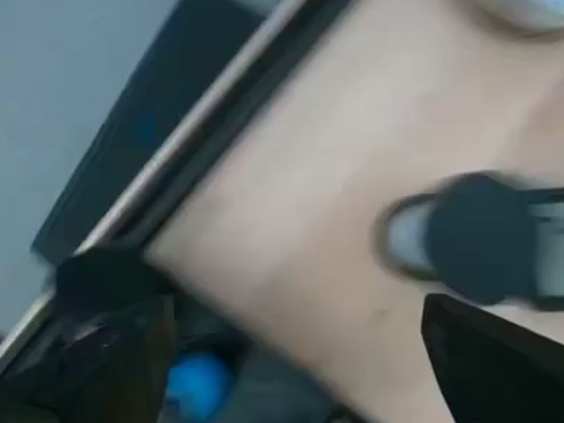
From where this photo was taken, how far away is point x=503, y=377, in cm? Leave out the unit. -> 7.8
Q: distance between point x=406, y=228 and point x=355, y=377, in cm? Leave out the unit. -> 8.5
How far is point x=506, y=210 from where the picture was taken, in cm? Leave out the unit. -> 15.7
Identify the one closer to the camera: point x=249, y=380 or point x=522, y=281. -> point x=522, y=281
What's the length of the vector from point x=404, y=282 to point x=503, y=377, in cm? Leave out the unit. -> 18.1
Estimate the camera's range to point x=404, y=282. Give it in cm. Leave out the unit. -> 25.7
